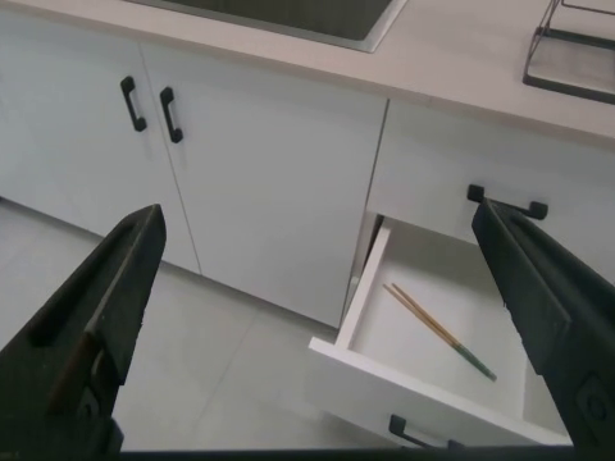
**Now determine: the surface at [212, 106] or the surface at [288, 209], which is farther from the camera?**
the surface at [288, 209]

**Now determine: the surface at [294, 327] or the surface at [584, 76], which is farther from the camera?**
the surface at [294, 327]

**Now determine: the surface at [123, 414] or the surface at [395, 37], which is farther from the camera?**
the surface at [123, 414]

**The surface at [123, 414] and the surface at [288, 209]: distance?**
61.9 cm

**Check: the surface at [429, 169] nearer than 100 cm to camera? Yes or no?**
yes

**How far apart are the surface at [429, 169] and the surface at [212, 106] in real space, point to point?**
32.4 cm

